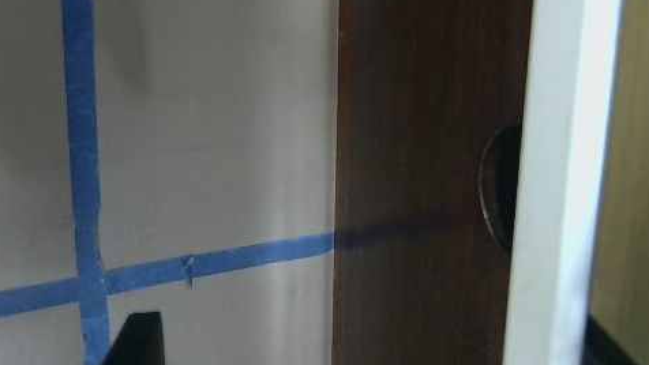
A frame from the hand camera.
1. Which way does the white curved bar at 571,108 have to go in the picture to reach the dark round knob at 498,189? Up or down?
[a] up
[b] down
b
2. Along the horizontal axis, does the white curved bar at 571,108 sit right of the gripper?
[a] Yes
[b] No
a
3. Based on the image, should the gripper go left or right to retreat from the dark round knob at 498,189?
[a] left
[b] right
a
4. If a person carried the dark round knob at 498,189 to the white curved bar at 571,108, would they be moving it farther from the camera or closer to the camera?
[a] farther
[b] closer
b
